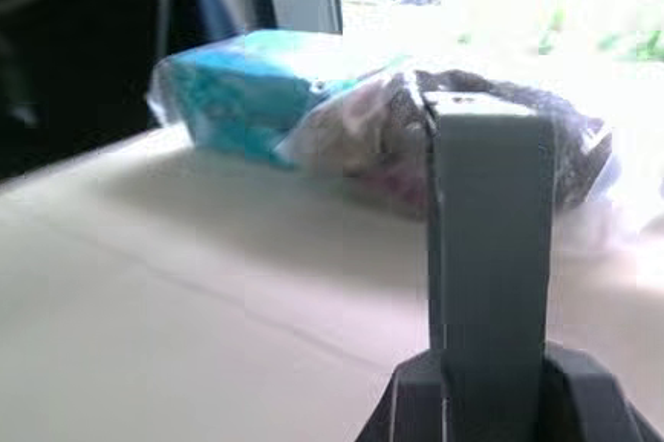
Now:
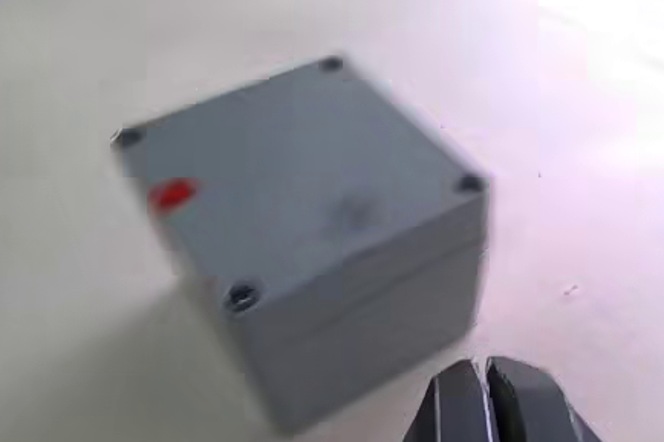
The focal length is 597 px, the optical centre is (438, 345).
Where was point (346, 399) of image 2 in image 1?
out of view
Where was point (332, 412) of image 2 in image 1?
out of view
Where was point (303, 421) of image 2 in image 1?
out of view
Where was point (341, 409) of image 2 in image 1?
out of view
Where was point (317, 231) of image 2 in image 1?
out of view
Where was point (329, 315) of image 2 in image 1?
out of view
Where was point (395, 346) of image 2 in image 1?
out of view
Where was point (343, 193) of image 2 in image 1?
out of view
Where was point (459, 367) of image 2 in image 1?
on the gripper
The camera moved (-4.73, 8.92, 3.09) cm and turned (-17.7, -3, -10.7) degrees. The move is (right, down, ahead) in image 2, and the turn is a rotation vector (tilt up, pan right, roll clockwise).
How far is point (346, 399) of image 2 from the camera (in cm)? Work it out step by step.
Match in image 1: out of view, so can't triangulate
Estimated depth ≈ 17.4 cm
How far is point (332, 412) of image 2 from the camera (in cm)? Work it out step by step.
Match in image 1: out of view, so can't triangulate
Estimated depth ≈ 17.4 cm
